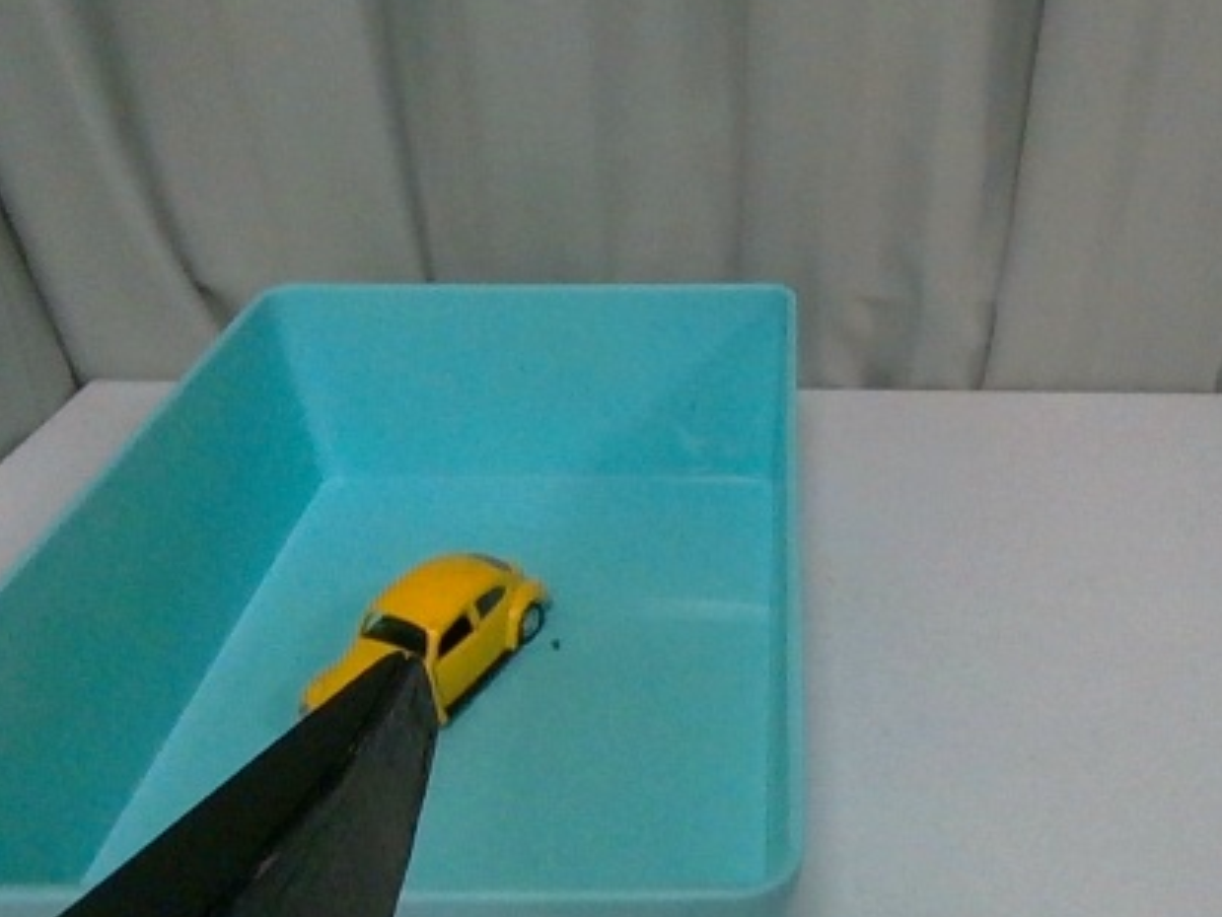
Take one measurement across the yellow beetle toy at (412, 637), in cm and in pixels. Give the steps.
True span: about 4.8 cm
Endpoints: (375, 600), (469, 694)
Span in the image = sqrt((469 - 375)^2 + (694 - 600)^2) = 133 px
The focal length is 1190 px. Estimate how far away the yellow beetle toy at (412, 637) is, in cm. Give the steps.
Distance = focal length * true span / span in the image = 1190 * 4.8 / 133 = 42.9 cm
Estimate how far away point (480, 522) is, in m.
0.550
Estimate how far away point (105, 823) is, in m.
0.385
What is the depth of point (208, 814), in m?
0.078
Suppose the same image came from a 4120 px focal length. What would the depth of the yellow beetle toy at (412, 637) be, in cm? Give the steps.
Distance = focal length * true span / span in the image = 4120 * 4.8 / 133 = 148.7 cm
